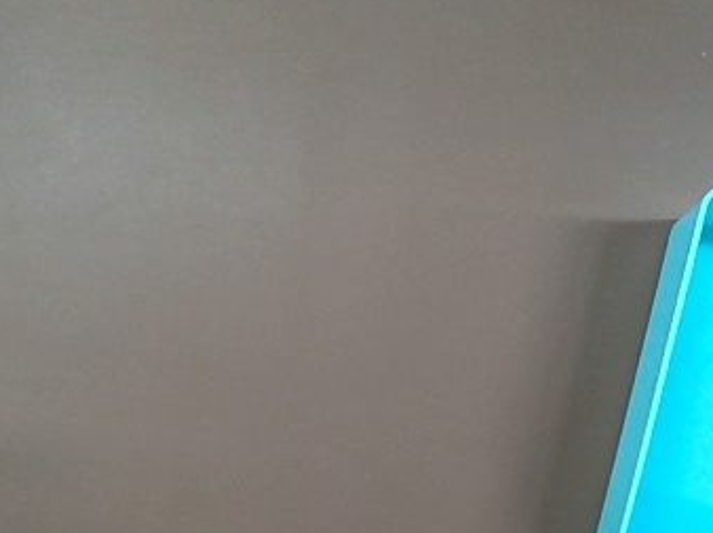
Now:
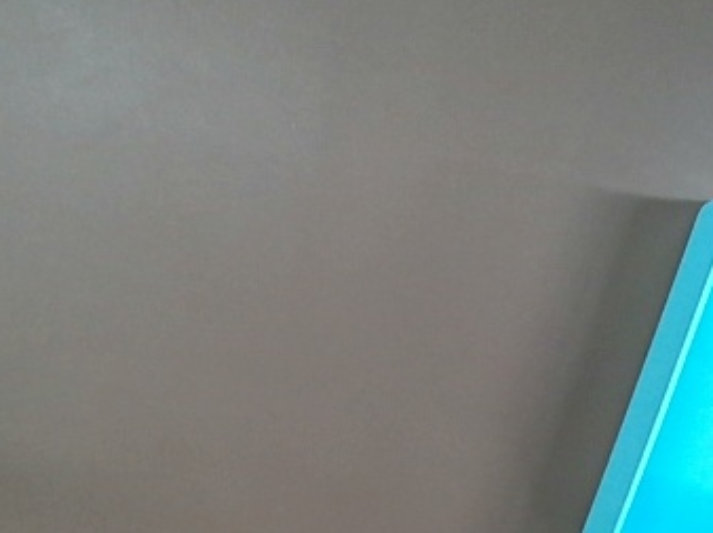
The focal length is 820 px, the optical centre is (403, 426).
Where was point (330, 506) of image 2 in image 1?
out of view
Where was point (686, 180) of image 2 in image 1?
[656, 200]
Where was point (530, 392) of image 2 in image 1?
[526, 421]
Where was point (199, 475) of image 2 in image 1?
[212, 529]
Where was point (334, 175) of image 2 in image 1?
[316, 231]
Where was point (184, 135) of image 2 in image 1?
[172, 207]
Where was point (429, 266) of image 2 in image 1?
[415, 308]
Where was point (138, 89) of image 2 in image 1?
[126, 169]
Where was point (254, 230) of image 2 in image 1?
[245, 290]
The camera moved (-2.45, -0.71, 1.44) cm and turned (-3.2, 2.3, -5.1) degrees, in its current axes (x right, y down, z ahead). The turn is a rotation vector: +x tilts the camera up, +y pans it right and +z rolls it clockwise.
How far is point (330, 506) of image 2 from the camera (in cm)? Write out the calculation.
In image 1: out of view, so can't triangulate
Depth by eye ≈ 62.0 cm
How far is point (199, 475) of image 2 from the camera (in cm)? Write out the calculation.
In image 1: (212, 529)
Lens distortion: small
With the camera's turn undone = (212, 529) rotated by (3.2, -2.3, 5.1) degrees = (172, 465)
Disparity in x = 172 − 199 = -27 px
Pixels from centre = 172 − 403 = -231 px
Depth = (focal length × move right − pixels from centre × move ahead) / disparity = (820 × (-2.45) − (-231) × 1.44) / (-27) = (-2009 − (-332.64)) / (-27) = -1676.36 / (-27) = 62.1 cm
